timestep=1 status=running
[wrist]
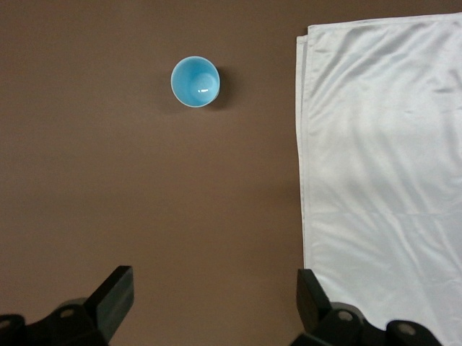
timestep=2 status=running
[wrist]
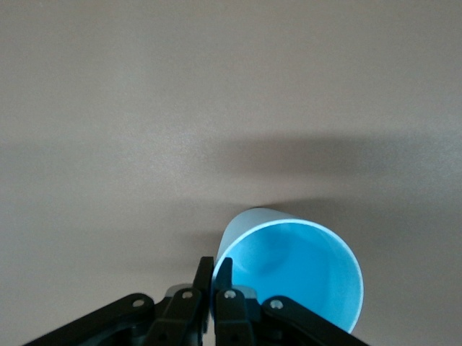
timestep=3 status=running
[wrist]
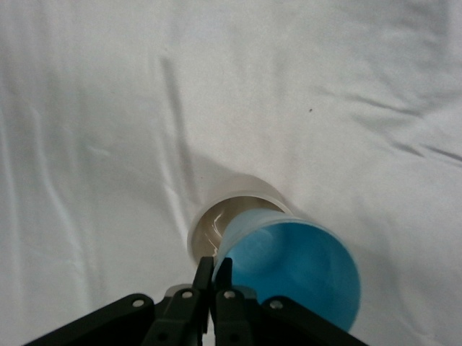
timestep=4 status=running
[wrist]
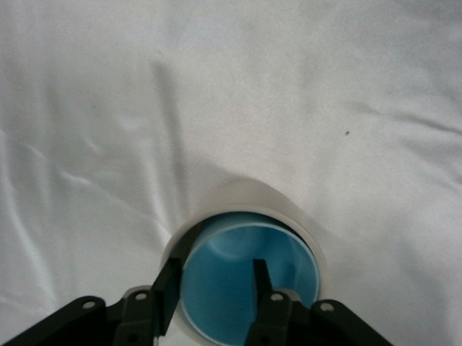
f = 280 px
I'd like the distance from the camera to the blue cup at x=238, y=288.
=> 20 centimeters
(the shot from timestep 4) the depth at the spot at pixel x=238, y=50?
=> 21 centimeters
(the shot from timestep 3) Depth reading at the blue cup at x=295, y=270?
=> 21 centimeters
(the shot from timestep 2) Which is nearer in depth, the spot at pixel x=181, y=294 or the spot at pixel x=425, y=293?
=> the spot at pixel x=181, y=294
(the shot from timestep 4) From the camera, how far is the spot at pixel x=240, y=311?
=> 18 centimeters
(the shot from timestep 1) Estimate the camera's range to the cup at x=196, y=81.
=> 50 centimeters
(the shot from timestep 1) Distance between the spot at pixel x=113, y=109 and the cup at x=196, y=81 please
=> 17 centimeters
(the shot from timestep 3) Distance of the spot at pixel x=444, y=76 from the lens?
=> 28 centimeters
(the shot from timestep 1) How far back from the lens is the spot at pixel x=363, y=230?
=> 54 centimeters
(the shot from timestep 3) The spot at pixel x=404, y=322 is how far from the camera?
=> 33 centimeters
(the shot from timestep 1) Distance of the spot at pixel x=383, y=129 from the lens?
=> 50 centimeters
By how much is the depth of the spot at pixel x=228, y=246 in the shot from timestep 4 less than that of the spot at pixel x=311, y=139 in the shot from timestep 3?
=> 7 centimeters
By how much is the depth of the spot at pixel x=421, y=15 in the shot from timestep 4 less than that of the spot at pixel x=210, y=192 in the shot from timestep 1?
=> 35 centimeters
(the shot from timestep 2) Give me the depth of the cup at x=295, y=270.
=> 20 centimeters
